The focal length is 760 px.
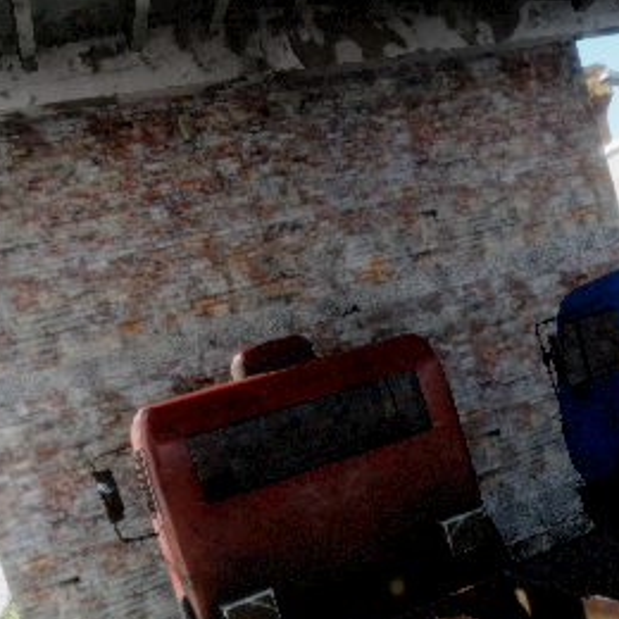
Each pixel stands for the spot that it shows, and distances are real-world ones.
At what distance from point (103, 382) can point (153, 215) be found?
91.5 inches

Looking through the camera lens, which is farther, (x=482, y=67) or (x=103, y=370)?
(x=482, y=67)

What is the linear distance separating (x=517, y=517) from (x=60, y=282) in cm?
738

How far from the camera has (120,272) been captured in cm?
1047

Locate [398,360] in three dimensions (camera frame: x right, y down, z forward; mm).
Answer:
(850, 518, 7139)

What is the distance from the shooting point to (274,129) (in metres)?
11.5

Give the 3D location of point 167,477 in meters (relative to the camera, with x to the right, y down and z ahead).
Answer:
(-1.17, 1.43, 6.32)

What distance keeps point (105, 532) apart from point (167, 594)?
1.14 meters

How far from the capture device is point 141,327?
10395 mm

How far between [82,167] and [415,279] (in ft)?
15.7

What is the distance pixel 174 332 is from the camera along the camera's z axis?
10.5 m

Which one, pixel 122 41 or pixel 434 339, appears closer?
pixel 122 41

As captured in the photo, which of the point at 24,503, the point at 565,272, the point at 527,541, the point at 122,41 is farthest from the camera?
the point at 565,272

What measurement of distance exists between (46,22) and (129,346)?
376 cm

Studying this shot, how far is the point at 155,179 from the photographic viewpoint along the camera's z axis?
10861 millimetres

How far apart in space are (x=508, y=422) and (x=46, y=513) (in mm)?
6768

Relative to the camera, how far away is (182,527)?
6.26 m

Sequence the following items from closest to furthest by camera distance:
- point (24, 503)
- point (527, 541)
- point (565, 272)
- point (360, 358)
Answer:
point (360, 358) → point (24, 503) → point (527, 541) → point (565, 272)

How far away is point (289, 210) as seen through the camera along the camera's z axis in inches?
445

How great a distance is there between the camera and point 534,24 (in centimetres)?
1217

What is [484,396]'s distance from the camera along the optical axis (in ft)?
38.0

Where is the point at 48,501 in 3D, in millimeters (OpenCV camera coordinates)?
(-3255, 2465, 9632)

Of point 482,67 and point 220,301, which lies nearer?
point 220,301
